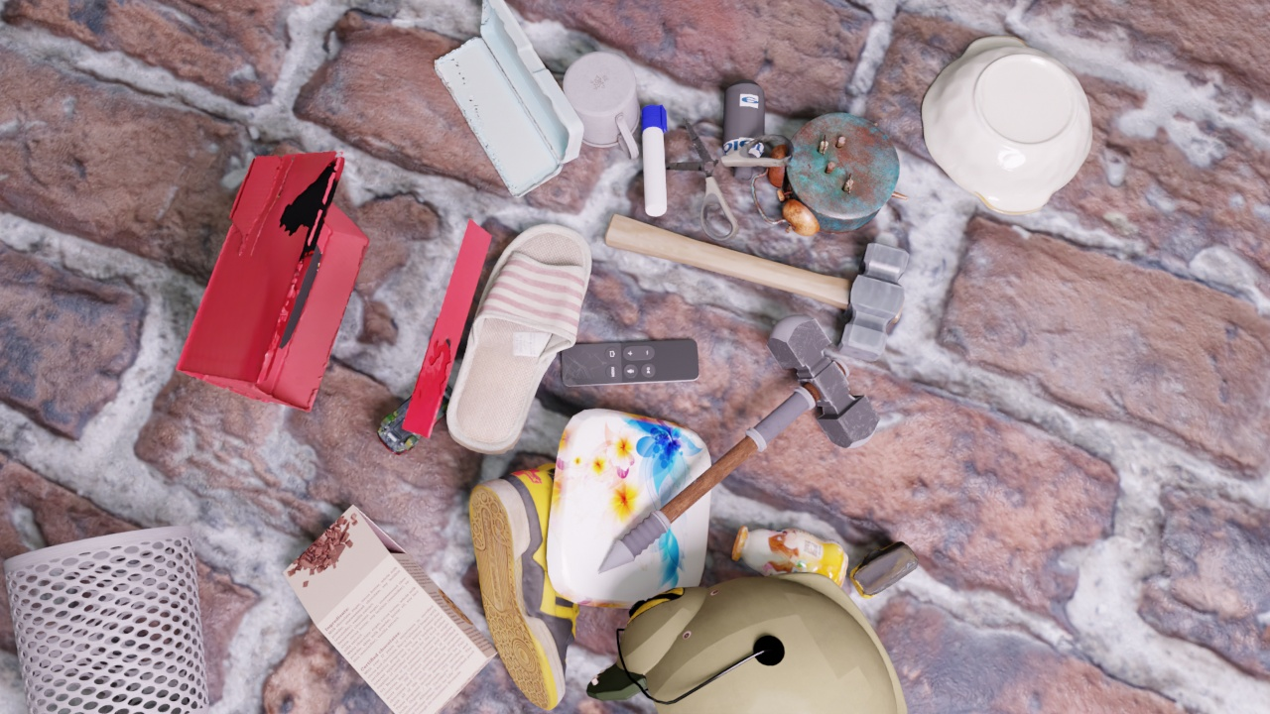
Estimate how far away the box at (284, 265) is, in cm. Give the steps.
Opposite edges: (332, 151), (246, 397)
Real size across the line of sight: about 23.4 cm
Size in pixels = sqrt((332 - 246)^2 + (397 - 151)^2) = 261 px
Focal length: about 910 px
Distance from the camera = focal length * real size / size in pixels = 910 * 23.4 / 261 = 81.6 cm
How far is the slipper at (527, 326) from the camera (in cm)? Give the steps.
Opposite edges: (556, 224), (484, 453)
Real size across the line of sight: about 25.2 cm
Size in pixels = sqrt((556 - 484)^2 + (453 - 224)^2) = 240 px
Distance from the camera = focal length * real size / size in pixels = 910 * 25.2 / 240 = 95.5 cm
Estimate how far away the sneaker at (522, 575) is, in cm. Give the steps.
Opposite edges: (508, 474), (548, 709)
Real size across the line of sight: about 23.5 cm
Size in pixels = sqrt((548 - 508)^2 + (709 - 474)^2) = 238 px
Distance from the camera = focal length * real size / size in pixels = 910 * 23.5 / 238 = 89.9 cm
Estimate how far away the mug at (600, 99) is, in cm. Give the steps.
Opposite edges: (615, 54), (632, 159)
Real size across the line of sight: about 11.7 cm
Size in pixels = sqrt((632 - 615)^2 + (159 - 54)^2) = 106 px
Distance from the camera = focal length * real size / size in pixels = 910 * 11.7 / 106 = 100.4 cm
